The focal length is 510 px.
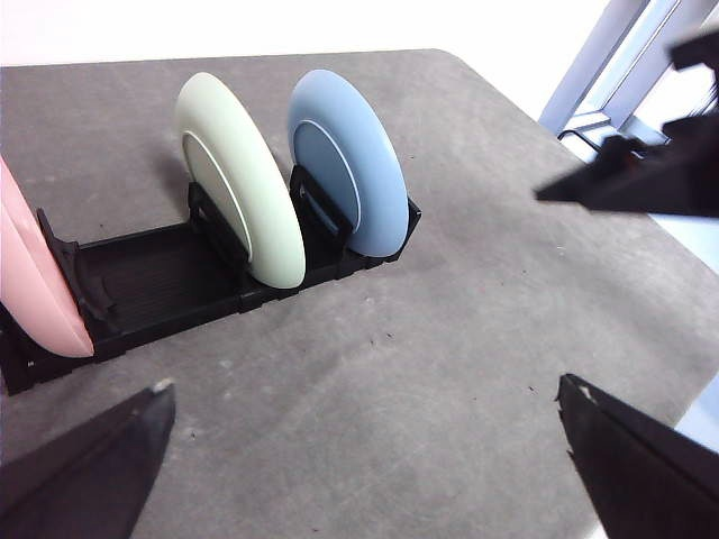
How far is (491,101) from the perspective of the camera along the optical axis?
1024 millimetres

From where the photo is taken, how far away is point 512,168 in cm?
87.1

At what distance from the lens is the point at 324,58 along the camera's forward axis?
36.01 inches

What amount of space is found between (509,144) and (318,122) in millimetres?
562

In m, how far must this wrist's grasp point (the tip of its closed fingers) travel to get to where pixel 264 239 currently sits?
0.293

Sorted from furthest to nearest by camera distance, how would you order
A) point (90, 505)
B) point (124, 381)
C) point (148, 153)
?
point (148, 153) → point (124, 381) → point (90, 505)

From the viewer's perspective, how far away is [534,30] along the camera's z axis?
4.317 ft

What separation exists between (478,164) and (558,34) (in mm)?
802

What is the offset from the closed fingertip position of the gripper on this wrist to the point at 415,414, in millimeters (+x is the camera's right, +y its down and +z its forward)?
(43, 107, 359)

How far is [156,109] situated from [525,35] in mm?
1012

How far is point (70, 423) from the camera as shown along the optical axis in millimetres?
383

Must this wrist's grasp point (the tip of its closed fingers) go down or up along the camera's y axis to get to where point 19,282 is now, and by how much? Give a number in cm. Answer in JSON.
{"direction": "up", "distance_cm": 2.3}

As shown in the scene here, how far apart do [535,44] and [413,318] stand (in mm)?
1113

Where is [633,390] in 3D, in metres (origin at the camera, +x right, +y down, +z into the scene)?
(0.314, 0.143, 0.608)

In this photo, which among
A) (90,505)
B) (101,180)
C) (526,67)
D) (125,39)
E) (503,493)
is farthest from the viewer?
(526,67)

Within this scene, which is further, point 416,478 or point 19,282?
point 416,478

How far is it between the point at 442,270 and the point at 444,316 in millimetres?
75

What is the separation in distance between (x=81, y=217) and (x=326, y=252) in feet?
0.817

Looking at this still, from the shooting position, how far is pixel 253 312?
0.503 m

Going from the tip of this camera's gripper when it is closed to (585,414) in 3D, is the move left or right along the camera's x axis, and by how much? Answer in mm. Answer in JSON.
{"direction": "right", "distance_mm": 44}

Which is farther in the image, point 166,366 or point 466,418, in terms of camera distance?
point 466,418

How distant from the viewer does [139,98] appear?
667 millimetres

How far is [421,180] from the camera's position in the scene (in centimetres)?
75.8

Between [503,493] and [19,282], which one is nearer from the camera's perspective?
[19,282]

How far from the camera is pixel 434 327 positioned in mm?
569

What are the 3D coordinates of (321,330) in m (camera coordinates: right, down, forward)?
(-0.047, 0.061, 0.514)

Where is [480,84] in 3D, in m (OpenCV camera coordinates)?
(0.233, -0.386, 1.064)
